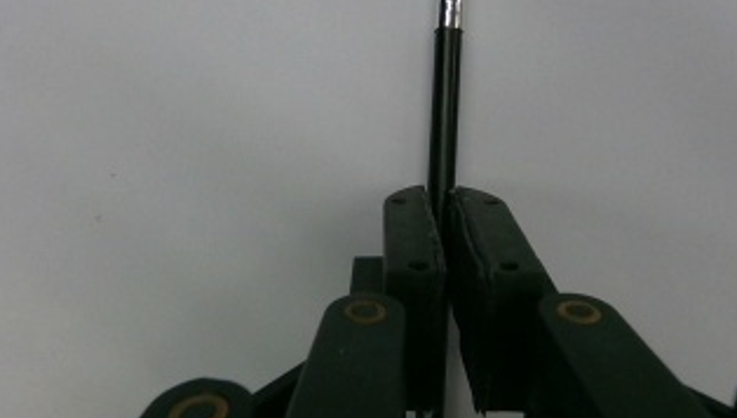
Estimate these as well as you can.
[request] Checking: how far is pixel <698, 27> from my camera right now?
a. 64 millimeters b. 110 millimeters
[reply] b
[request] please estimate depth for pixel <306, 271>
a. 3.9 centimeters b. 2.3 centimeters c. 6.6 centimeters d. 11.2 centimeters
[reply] d
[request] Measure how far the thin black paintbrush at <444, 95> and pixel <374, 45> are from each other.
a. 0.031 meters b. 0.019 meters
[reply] b
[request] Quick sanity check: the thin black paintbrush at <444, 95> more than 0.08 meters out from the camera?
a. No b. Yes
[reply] b
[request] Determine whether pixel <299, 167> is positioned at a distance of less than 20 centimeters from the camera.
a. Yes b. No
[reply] a
